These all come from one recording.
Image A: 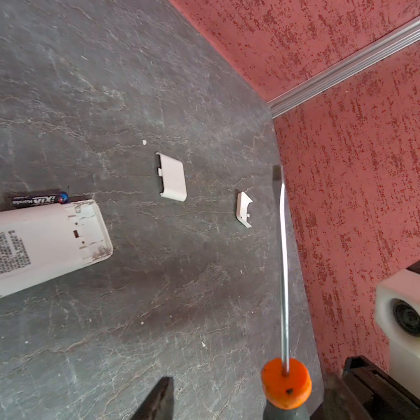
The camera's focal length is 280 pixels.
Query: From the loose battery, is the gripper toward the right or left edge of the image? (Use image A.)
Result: right
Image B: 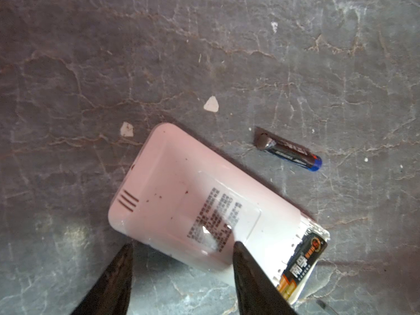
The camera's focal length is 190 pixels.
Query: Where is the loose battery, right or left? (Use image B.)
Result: right
